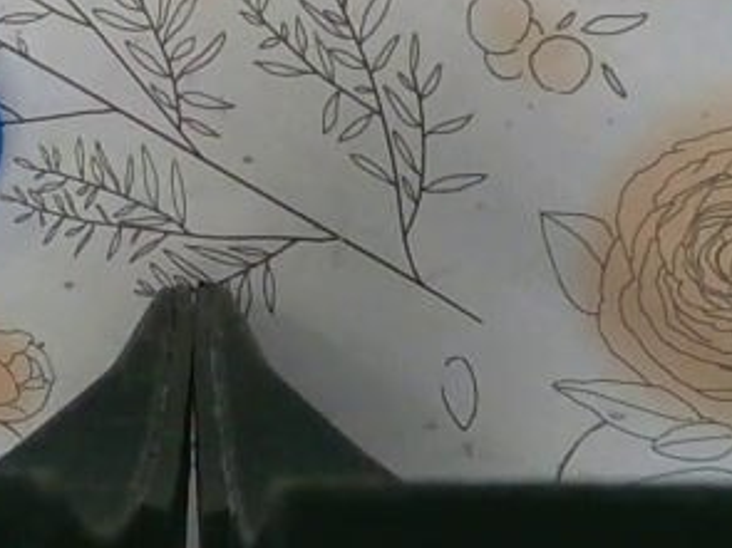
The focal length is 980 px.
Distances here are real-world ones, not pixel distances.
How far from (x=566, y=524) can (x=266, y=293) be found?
11.7 cm

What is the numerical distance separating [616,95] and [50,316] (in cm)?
9.3

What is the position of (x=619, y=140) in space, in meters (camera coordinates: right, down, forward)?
(0.035, -0.019, 0.141)

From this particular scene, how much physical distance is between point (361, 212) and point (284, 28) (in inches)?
1.17

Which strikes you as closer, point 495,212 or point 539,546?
point 539,546

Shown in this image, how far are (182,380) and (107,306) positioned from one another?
0.054 meters

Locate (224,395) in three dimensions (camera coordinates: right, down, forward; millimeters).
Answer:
(-15, 12, 100)

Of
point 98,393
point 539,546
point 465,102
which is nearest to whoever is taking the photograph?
point 539,546

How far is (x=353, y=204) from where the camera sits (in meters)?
0.147

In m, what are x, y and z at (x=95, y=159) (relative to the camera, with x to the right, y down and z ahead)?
(-0.043, -0.018, 0.150)

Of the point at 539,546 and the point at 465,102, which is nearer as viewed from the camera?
the point at 539,546

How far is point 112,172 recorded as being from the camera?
0.150m

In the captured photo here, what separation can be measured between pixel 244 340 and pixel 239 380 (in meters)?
0.015

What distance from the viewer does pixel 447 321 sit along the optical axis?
0.149 m

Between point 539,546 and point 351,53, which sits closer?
point 539,546

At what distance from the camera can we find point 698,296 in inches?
5.67

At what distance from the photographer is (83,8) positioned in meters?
0.146

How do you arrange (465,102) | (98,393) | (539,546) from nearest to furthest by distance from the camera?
1. (539,546)
2. (98,393)
3. (465,102)

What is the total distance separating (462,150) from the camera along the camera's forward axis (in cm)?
14.4

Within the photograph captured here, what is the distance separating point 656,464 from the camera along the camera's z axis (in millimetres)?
149

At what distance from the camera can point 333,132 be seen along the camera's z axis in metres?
0.145

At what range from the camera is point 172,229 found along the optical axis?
0.495 feet
